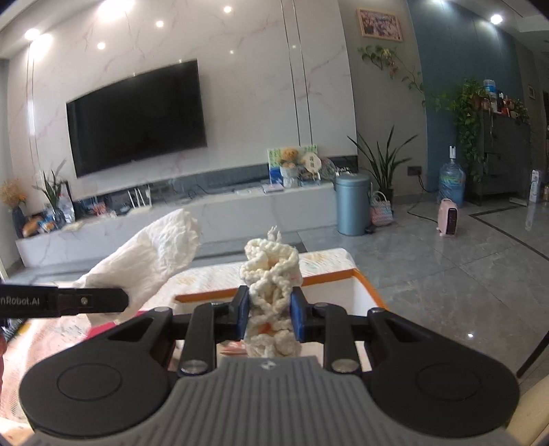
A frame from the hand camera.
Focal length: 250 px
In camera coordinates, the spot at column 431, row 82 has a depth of 1.7 m.
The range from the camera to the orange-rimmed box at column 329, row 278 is 0.4 m.
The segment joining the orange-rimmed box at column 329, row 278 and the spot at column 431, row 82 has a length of 2.4 m.
